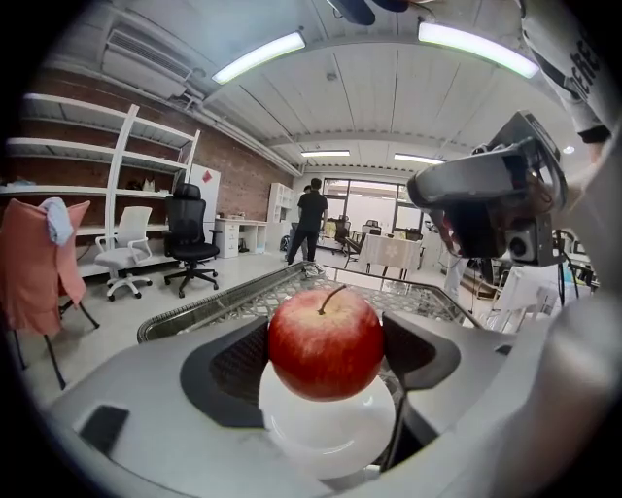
> Please tell me the depth of the black office chair @ (x=190, y=239) as seen from the camera. (Unit: m)
1.33
> What's the distance between the apple @ (x=326, y=340) and the black office chair @ (x=190, y=239), in m?
1.94
> Which is further into the scene, the apple @ (x=326, y=340) or point (x=268, y=151)?
point (x=268, y=151)
> Report the depth value at point (x=396, y=273). (Unit: m)
2.58
